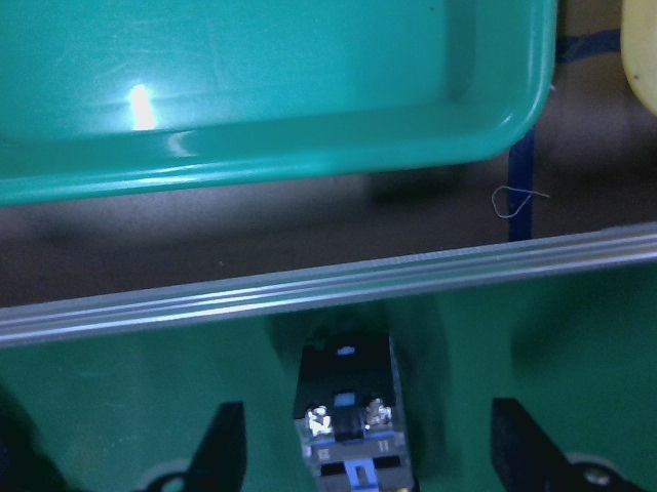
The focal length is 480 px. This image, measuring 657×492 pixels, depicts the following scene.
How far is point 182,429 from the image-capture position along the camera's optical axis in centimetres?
17.9

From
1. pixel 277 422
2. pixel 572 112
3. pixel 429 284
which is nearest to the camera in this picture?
pixel 429 284

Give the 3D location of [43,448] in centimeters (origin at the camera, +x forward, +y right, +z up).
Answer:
(18.6, -11.2, -7.9)

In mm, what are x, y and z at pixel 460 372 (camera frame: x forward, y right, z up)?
(163, 44, -43)

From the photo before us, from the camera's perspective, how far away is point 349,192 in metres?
0.213

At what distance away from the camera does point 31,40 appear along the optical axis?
0.193 metres

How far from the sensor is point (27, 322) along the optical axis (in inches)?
6.98

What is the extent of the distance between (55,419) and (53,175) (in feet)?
0.314

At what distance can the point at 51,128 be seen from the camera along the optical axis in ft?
0.677

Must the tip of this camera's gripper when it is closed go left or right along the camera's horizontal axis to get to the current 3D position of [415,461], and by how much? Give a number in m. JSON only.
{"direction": "right", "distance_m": 0.020}

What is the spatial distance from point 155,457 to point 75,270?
103 mm

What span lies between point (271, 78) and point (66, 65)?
85 millimetres

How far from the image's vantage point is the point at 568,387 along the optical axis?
163 mm

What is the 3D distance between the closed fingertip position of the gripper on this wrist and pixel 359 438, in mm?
18

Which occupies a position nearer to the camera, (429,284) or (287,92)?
(429,284)

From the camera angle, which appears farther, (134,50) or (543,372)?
(134,50)

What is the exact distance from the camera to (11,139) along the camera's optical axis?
20.8 centimetres

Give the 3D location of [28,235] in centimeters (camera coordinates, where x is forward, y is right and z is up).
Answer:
(22.8, -14.5, 0.5)

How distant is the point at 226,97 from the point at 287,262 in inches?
3.11

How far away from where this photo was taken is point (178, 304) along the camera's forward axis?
16.9cm

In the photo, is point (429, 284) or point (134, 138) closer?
point (429, 284)

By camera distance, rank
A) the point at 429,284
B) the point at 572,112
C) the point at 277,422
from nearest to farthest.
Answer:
the point at 429,284
the point at 277,422
the point at 572,112

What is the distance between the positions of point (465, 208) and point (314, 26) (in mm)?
100

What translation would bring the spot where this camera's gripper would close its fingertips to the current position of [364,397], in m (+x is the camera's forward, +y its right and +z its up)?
(-0.016, -0.001, 0.012)

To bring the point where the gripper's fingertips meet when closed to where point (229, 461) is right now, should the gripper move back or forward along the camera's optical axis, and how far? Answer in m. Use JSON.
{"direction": "back", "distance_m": 0.033}

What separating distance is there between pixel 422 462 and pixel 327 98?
14.7cm

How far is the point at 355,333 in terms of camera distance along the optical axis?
0.160 metres
